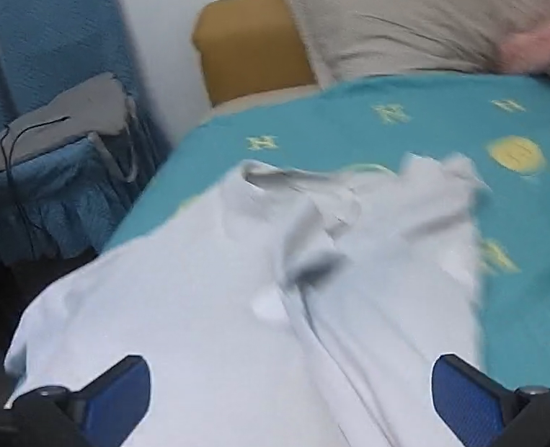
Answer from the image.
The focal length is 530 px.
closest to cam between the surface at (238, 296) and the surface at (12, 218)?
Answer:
the surface at (238, 296)
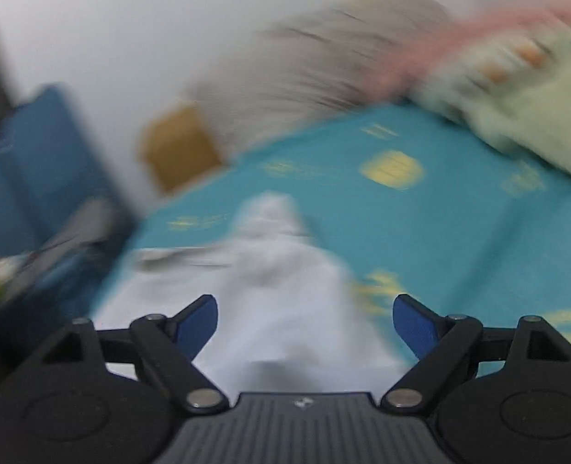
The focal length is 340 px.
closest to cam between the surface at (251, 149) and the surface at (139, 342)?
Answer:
the surface at (139, 342)
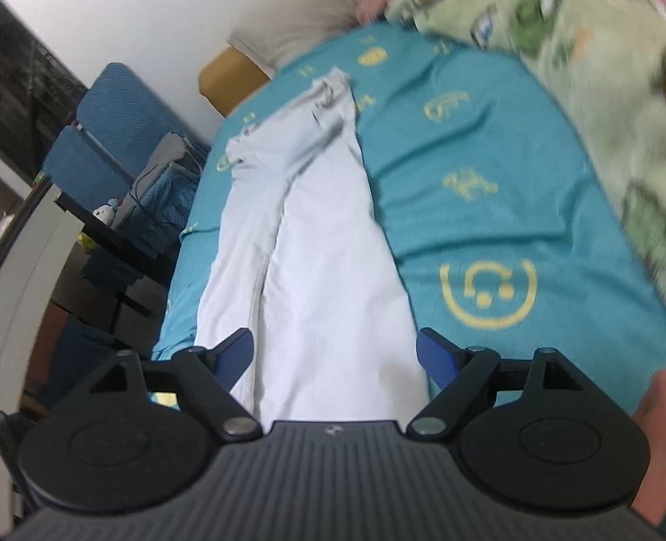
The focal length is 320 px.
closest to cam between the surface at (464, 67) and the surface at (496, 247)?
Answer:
the surface at (496, 247)
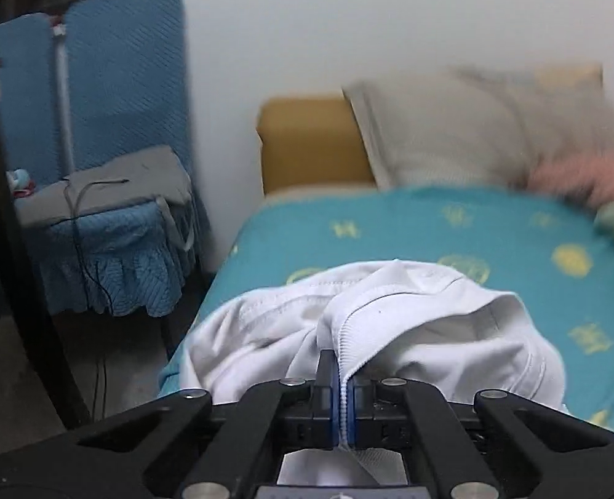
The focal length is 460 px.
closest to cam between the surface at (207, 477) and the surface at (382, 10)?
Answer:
the surface at (207, 477)
